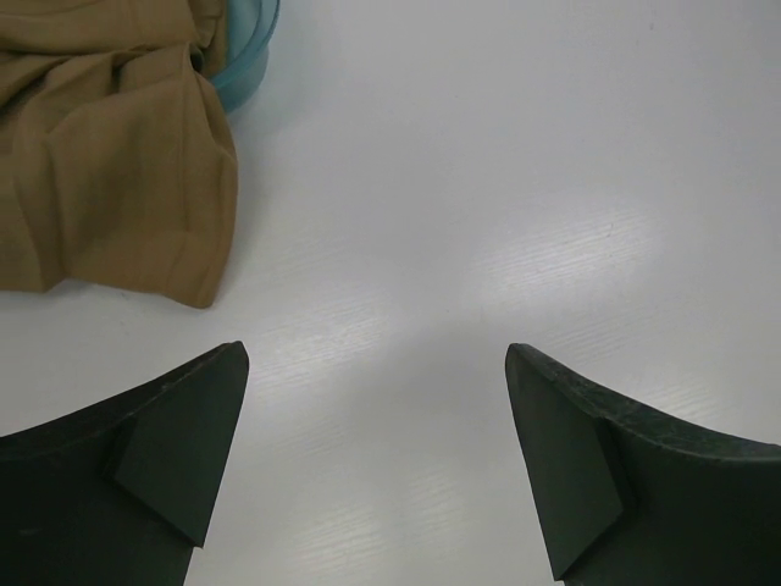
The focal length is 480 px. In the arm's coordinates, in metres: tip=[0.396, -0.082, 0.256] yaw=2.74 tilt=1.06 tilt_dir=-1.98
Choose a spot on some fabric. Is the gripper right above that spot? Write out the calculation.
Fabric: pixel (117, 155)
Going straight down, the gripper lands at: (385, 370)
Offset right in the image: about -0.168 m
Offset up in the image: about 0.133 m
Image right, in the arm's axes = (cos(yaw), sin(yaw)) = (cos(2.74), sin(2.74)) = (-0.920, 0.391)
Image up, in the arm's axes = (-sin(yaw), cos(yaw)) = (-0.391, -0.920)
Move = offset right * image right + offset up * image up = -0.168 * (-0.920, 0.391) + 0.133 * (-0.391, -0.920) = (0.103, -0.188) m
Goal = tip + move = (0.396, -0.082) + (0.103, -0.188) = (0.499, -0.270) m
Length of the move = sqrt(0.103^2 + (-0.188)^2) = 0.214 m
Lined up (within 0.02 m)? 0.214 >= 0.02, so no
